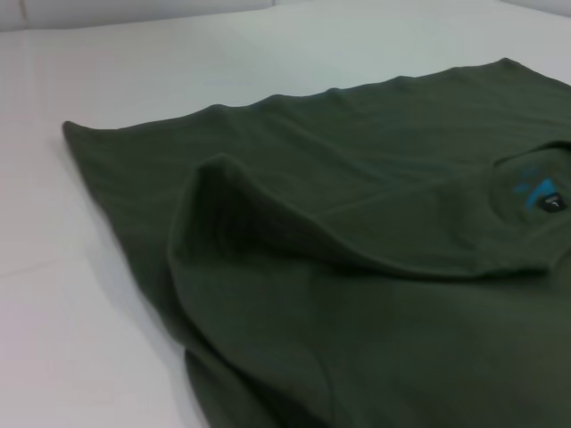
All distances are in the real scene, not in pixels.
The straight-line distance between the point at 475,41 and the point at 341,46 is 19 centimeters.
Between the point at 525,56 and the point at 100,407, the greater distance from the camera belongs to the point at 525,56.
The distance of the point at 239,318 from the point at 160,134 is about 25 centimeters.
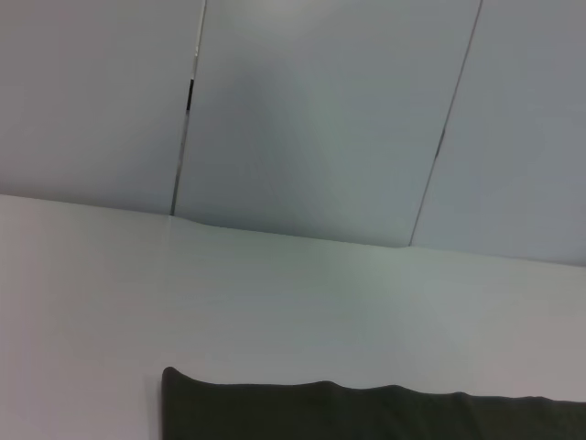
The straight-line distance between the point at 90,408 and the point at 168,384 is 6 centimeters.
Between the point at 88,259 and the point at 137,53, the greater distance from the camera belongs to the point at 137,53.
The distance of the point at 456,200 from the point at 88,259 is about 59 centimeters.
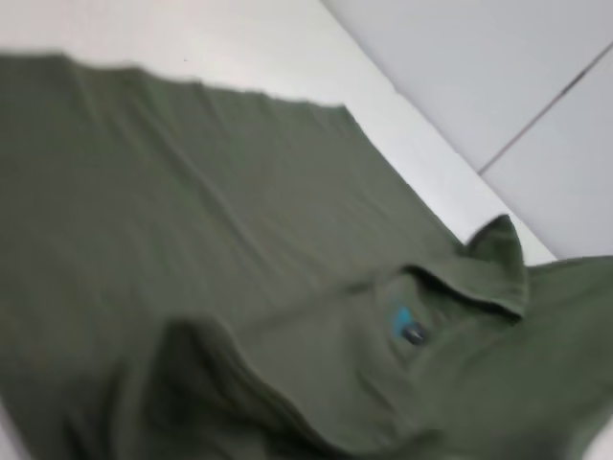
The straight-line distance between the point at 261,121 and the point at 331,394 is 28 centimeters.
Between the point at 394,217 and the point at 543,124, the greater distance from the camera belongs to the point at 543,124.
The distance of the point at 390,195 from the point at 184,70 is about 23 centimeters.
